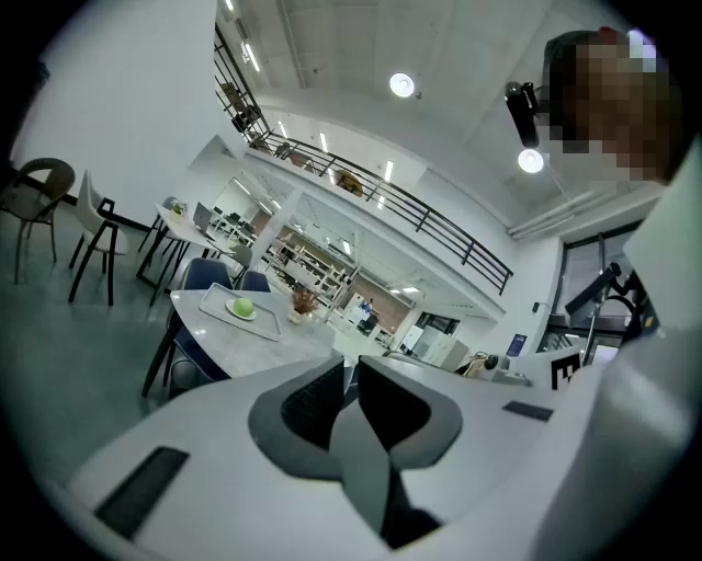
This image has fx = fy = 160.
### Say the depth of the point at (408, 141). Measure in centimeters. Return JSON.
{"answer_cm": 335.8}

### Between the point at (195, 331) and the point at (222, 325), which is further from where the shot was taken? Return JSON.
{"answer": "point at (222, 325)"}

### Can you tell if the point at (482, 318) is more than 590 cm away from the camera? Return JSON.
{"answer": false}

